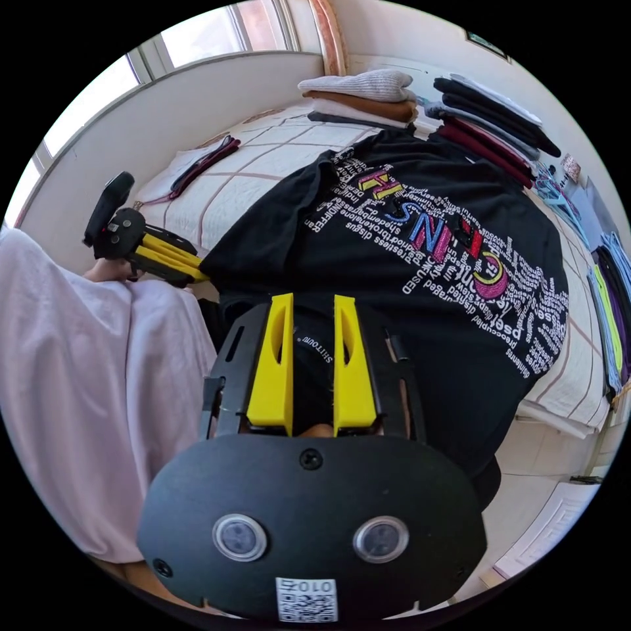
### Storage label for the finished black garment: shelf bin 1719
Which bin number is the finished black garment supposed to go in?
Bin 1719

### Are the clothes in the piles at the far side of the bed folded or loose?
Folded and stacked

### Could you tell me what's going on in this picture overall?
Two black grippers with yellow fingers are working with a black garment spread out on a bed, seemingly in the middle of tidying laundry. Stacks of clothes sit around it on a pale cover with a line pattern. Windows let in daylight at the upper left.

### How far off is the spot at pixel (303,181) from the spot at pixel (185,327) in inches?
About 9.9 inches apart.

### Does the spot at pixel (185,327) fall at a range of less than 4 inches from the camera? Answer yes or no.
No

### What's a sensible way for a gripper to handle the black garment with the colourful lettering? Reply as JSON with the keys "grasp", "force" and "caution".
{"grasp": "pinch the fabric at an edge or corner with both grippers", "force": "gentle but firm enough not to slip", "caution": "avoid pulling on the decorated lettering or stretching the fabric"}

